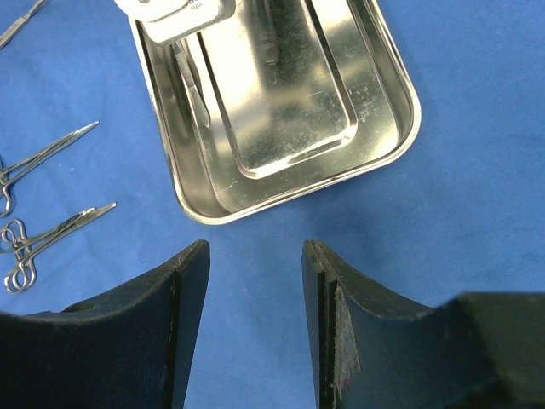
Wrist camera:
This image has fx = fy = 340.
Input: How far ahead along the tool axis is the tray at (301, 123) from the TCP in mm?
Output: 122 millimetres
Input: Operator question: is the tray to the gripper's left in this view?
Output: no
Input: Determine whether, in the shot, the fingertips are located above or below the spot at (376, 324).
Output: above
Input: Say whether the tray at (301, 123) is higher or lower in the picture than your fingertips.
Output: higher
